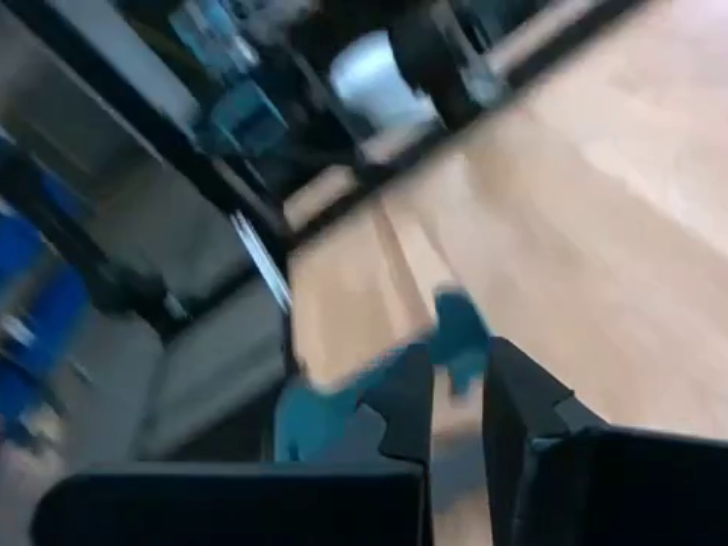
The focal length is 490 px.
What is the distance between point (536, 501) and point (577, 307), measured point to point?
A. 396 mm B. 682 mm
A.

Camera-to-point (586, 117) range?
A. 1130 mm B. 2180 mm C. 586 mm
C.

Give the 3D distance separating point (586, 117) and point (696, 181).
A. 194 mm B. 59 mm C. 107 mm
A.

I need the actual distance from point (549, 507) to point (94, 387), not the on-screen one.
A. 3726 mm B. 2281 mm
A.

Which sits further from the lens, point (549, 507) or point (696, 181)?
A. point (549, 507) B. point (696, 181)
B.

